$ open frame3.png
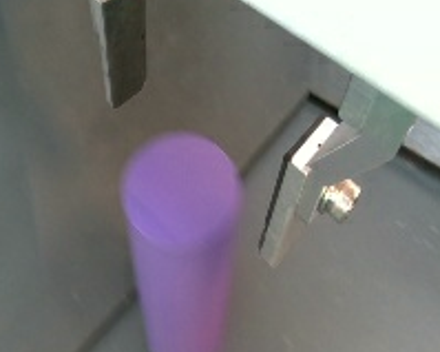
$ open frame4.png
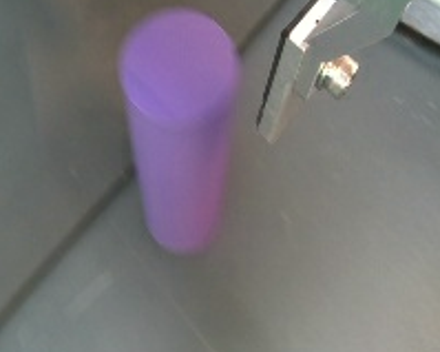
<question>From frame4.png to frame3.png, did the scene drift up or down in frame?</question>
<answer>Down.</answer>
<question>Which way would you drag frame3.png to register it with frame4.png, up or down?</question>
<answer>Up.</answer>
